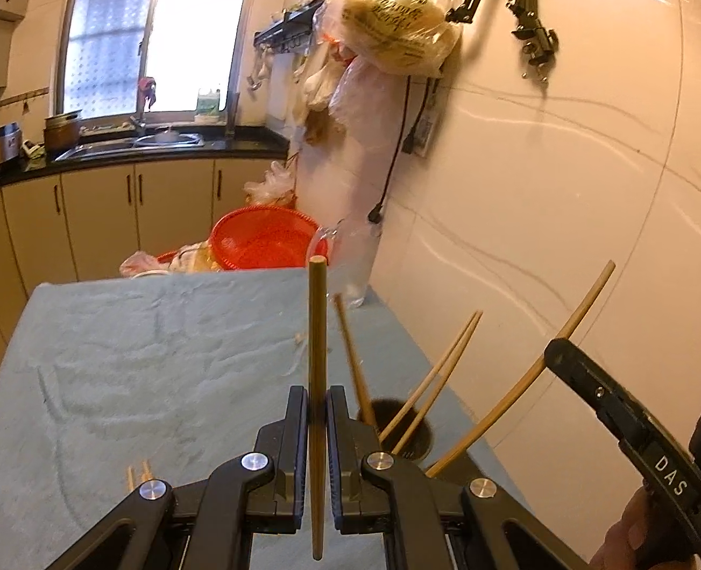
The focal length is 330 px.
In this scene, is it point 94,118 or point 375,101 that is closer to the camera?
point 375,101

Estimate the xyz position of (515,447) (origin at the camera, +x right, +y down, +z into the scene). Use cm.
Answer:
(30.5, 28.2, 49.0)

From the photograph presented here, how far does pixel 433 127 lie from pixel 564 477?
703 millimetres

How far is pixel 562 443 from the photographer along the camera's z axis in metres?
0.41

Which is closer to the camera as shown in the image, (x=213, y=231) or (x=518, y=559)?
(x=518, y=559)

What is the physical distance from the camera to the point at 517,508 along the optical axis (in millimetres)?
55

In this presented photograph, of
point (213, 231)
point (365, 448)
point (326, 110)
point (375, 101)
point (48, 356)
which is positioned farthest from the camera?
point (326, 110)

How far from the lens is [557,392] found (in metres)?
0.43

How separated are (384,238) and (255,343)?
0.47m

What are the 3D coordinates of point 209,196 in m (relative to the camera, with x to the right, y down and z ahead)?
(-0.639, -0.421, 1.392)

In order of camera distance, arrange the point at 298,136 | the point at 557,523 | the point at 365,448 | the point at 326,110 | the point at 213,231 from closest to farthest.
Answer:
the point at 365,448 → the point at 557,523 → the point at 213,231 → the point at 326,110 → the point at 298,136

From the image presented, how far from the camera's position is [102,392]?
0.32 meters

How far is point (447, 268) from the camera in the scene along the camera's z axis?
65.3 centimetres

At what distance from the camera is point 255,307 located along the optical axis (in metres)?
0.56

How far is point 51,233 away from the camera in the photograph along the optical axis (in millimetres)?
1060

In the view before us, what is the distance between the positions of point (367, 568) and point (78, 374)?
1.440 feet

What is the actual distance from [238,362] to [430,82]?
2.216ft

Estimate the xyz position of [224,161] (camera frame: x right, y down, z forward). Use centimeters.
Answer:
(-55.1, -56.6, 133.5)

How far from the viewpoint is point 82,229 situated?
1.15 meters

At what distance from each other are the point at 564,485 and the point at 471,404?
0.847 ft

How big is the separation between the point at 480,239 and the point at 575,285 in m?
0.20

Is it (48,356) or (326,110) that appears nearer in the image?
(48,356)

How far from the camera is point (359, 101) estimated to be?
2.278 feet
